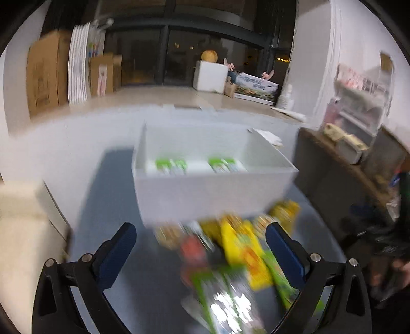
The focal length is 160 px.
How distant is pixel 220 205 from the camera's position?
0.270 m

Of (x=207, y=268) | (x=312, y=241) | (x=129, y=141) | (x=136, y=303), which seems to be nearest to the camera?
(x=136, y=303)

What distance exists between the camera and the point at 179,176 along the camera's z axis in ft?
0.676

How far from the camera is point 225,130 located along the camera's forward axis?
0.405m

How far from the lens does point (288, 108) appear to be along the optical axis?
0.746 metres

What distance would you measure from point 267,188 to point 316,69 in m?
0.798

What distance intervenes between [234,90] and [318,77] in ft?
1.601

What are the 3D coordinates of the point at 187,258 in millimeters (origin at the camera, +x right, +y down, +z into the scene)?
(-24, 131, 232)

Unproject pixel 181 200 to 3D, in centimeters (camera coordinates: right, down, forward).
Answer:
(-3.1, 3.4, 23.8)

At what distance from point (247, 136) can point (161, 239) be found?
354mm

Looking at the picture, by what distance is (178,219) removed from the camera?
0.271 metres

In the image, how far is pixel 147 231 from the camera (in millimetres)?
259

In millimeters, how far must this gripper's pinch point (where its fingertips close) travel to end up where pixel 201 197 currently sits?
114

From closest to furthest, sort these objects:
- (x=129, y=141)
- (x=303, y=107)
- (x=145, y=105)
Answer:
(x=145, y=105) → (x=129, y=141) → (x=303, y=107)

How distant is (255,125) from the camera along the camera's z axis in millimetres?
585

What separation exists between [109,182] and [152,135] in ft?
0.517

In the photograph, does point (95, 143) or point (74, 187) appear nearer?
point (95, 143)

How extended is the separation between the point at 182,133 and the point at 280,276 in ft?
1.228

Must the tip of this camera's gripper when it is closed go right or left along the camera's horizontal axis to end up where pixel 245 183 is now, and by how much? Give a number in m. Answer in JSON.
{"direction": "right", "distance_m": 0.070}

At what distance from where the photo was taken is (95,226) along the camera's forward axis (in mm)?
238

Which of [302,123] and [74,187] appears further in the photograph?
[302,123]

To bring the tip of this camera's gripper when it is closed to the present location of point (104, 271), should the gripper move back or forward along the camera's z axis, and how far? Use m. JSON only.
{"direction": "back", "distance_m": 0.073}

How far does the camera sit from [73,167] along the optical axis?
18.16 inches

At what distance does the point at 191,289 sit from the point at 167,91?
29.81 inches

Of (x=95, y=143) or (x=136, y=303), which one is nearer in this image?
(x=136, y=303)

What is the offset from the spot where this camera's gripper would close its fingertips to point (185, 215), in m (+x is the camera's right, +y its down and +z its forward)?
(-0.028, 0.029, 0.136)

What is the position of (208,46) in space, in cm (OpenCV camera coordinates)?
(4.2, -85.0, 75.9)
